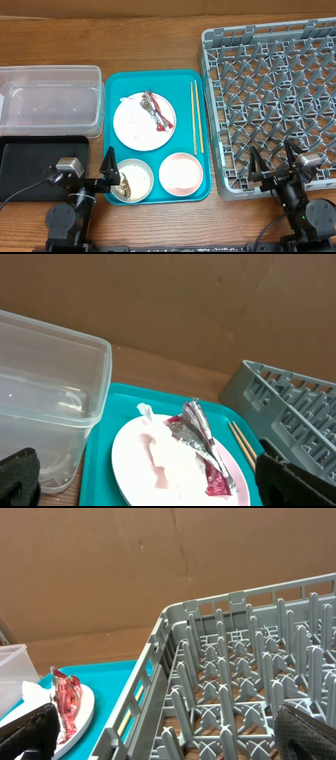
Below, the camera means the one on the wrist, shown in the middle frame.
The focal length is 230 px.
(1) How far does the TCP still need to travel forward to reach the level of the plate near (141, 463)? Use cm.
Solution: 14.4
